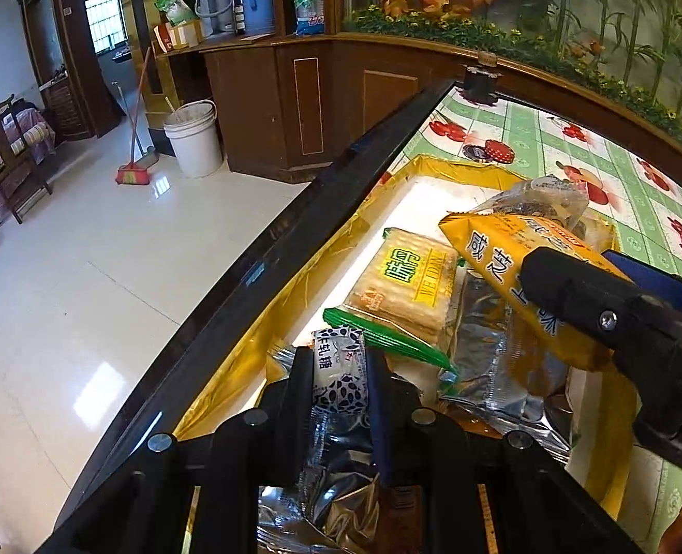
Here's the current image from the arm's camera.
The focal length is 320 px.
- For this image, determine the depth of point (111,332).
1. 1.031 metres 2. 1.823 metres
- 1. 1.031 metres
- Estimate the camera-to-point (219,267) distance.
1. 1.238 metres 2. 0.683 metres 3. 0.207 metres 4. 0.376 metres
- 1. 1.238 metres
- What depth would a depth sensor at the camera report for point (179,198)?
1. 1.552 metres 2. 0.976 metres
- 1. 1.552 metres
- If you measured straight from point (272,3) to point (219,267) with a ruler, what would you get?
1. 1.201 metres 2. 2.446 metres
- 1. 1.201 metres
